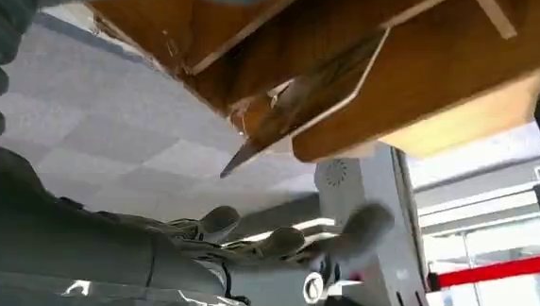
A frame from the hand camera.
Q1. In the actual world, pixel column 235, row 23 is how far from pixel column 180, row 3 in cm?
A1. 3.8 centimeters.

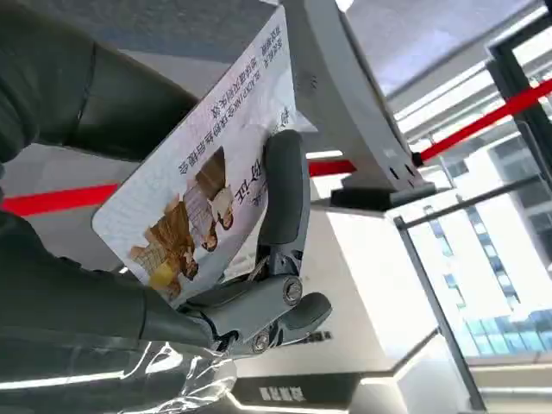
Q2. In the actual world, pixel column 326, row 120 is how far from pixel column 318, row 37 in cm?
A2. 28.1 centimeters.

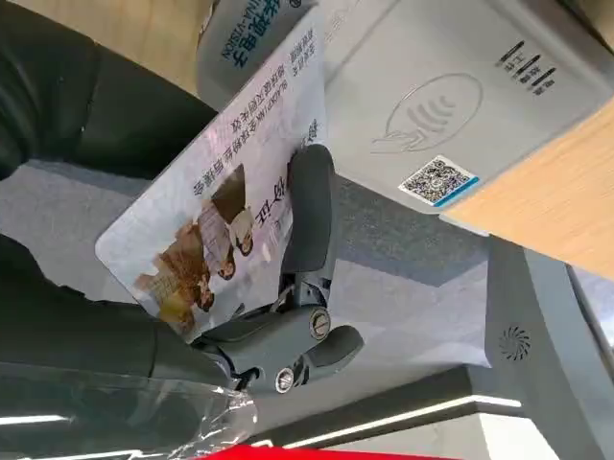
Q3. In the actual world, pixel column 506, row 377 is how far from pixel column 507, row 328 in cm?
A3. 12.8 centimeters.

